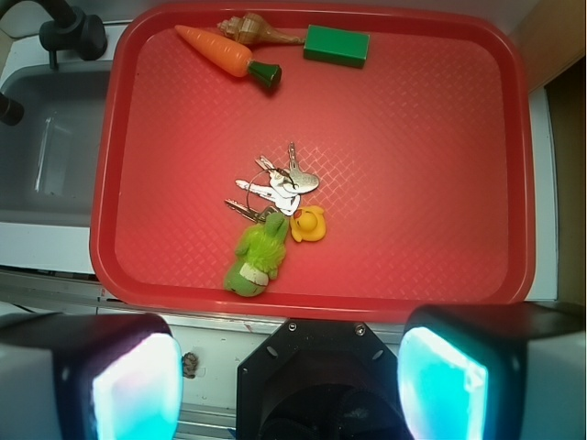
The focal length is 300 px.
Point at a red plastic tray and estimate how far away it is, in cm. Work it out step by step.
Position in the image: (415, 137)
Endpoints: (101, 149), (532, 173)
Span in the image = sqrt((532 - 101)^2 + (173 - 149)^2) = 432 px
Real span: about 42.1 cm
Distance from the camera = focal length * real span / span in the image = 300 * 42.1 / 432 = 29.2 cm
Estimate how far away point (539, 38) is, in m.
0.265
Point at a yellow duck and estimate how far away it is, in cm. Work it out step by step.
Position in the image: (306, 222)
Endpoints: (305, 207), (310, 241)
Span in the image = sqrt((310 - 305)^2 + (241 - 207)^2) = 34 px
Real span: about 3.2 cm
Distance from the camera = focal length * real span / span in the image = 300 * 3.2 / 34 = 28.2 cm
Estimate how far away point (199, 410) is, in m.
0.288
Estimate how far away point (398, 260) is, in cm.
28.5
